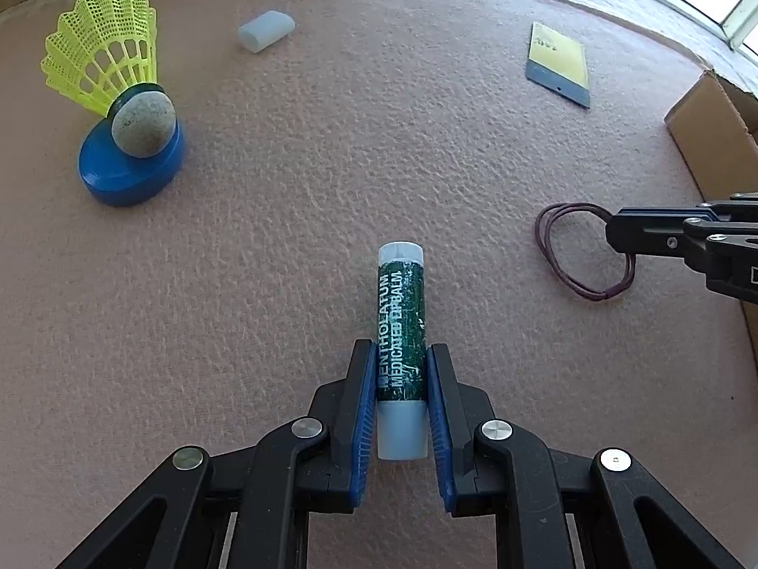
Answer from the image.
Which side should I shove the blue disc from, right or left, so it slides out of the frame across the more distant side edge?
Left.
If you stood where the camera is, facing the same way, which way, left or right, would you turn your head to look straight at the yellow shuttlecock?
Left.
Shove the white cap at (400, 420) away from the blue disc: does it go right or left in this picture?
Right.
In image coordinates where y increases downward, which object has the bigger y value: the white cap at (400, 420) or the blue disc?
The white cap.
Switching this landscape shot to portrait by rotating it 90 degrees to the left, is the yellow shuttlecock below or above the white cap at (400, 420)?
Below.
